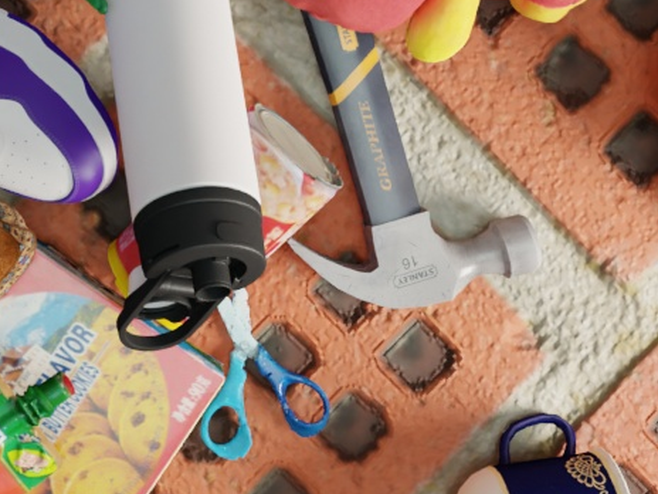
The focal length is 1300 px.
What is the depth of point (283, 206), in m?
0.686
